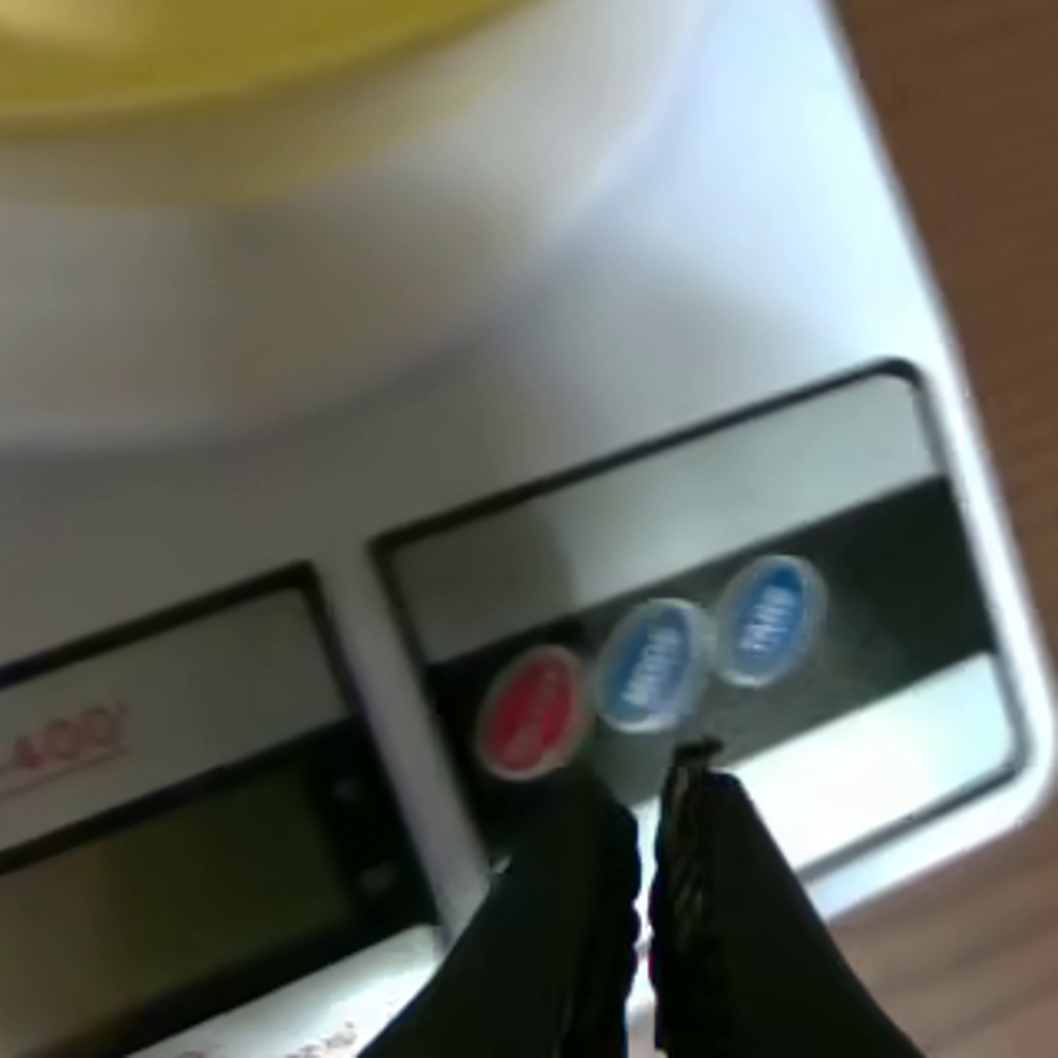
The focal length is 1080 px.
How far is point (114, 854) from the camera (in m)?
0.108
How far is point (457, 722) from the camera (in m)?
0.116
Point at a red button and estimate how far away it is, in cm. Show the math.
Pixel: (533, 715)
Edges: (522, 652), (540, 776)
Span in the image = √((540 − 522)² + (776 − 652)²) = 125 px
True span ≈ 1.4 cm
Depth = focal length × true span ÷ span in the image = 1080 × 1.4 ÷ 125 = 12.1 cm
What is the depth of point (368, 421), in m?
0.114
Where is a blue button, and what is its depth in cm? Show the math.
Pixel: (649, 662)
Edges: (652, 600), (652, 732)
Span in the image = 732 − 600 = 132 px
True span ≈ 1.5 cm
Depth = focal length × true span ÷ span in the image = 1080 × 1.5 ÷ 132 = 12.3 cm
